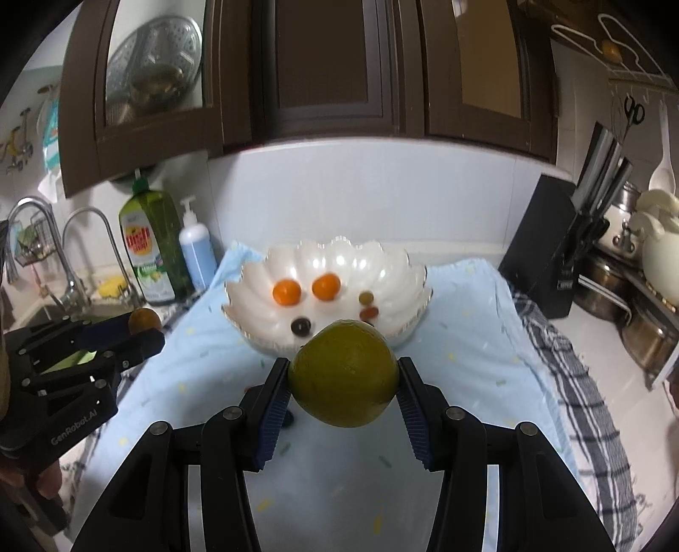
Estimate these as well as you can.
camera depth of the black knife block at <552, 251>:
31 cm.
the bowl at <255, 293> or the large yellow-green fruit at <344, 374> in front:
The large yellow-green fruit.
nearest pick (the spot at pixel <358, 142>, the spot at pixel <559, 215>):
The spot at pixel <559, 215>.
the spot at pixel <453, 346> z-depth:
32 cm.
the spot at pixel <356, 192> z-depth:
44 cm.
